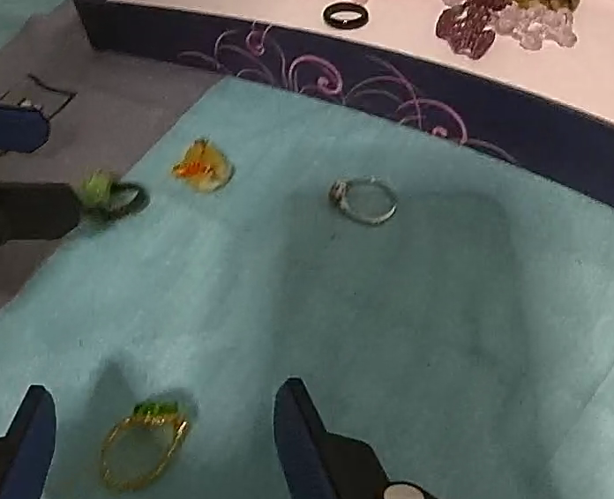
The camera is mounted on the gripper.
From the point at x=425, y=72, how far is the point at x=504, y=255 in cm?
Best guess: 6.5cm.
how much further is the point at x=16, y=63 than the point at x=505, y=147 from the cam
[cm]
My estimate is 8.4cm.
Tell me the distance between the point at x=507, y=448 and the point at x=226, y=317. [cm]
That's roughly 8.6cm.
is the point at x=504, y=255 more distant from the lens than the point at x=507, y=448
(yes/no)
yes
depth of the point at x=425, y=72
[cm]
Approximately 17.6cm.
